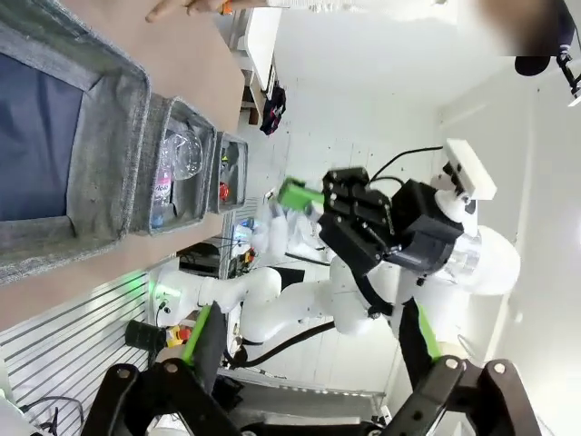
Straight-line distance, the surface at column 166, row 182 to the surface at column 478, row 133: 294 cm.
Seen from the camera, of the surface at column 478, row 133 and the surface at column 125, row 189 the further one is the surface at column 478, row 133.
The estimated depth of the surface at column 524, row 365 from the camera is 152 cm.
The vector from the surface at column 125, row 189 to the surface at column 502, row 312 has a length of 233 cm.
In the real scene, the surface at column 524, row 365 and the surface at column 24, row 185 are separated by 229 cm, point to point.
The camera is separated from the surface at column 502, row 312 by 189 cm.
